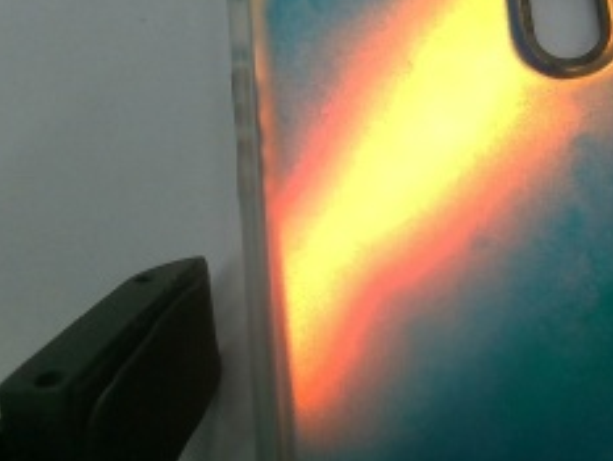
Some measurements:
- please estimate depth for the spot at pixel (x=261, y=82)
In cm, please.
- 11.3 cm
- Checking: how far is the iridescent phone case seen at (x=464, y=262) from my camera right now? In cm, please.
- 9.9 cm
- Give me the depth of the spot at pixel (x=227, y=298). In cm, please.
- 10.6 cm
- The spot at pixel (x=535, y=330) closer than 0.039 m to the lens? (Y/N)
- N
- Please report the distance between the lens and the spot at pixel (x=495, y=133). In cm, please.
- 10.3 cm
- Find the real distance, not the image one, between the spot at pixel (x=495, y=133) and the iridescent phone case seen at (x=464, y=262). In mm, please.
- 25 mm
